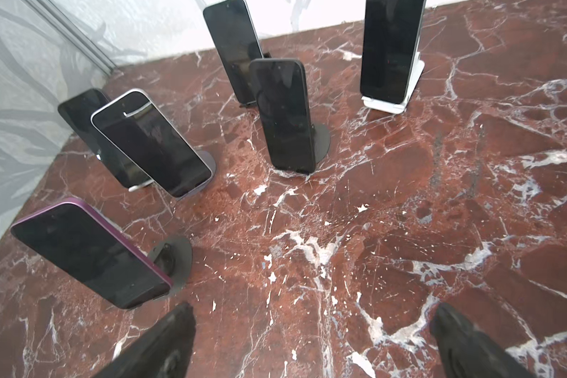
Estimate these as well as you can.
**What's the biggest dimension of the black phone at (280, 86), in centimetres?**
14.4 centimetres.

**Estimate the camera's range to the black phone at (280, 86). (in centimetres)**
28.4 centimetres.

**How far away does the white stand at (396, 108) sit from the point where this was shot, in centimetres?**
36.7 centimetres.

